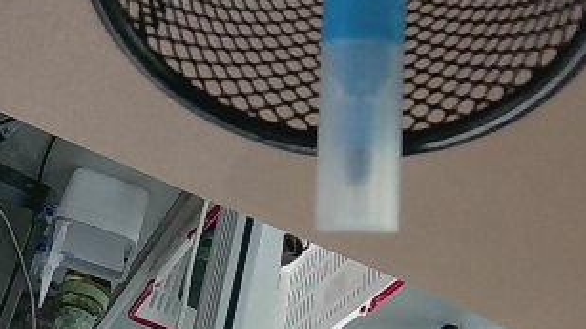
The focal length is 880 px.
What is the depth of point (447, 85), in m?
0.180
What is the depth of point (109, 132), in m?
0.344
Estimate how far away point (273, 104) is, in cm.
18.8
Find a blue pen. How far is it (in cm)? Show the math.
Position in the image: (355, 180)
Opposite edges: (325, 13), (403, 16)
Apparent size = √((403 - 325)² + (16 - 13)²) = 78 px
Real size ≈ 1.5 cm
Depth = focal length × real size / apparent size = 880 × 1.5 / 78 = 16.9 cm
